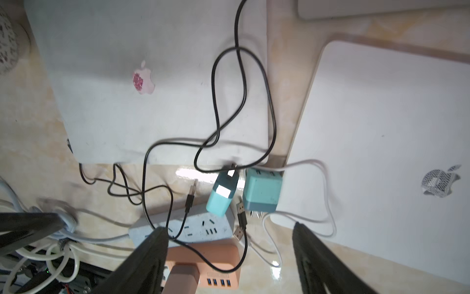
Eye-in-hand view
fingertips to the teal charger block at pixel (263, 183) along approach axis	0.09m.
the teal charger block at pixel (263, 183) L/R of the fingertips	Right.
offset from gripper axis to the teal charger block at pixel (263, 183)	Right: 0.04m, then down: 0.04m.
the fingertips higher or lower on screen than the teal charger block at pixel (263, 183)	Lower.
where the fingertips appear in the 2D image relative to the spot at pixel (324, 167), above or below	Below.
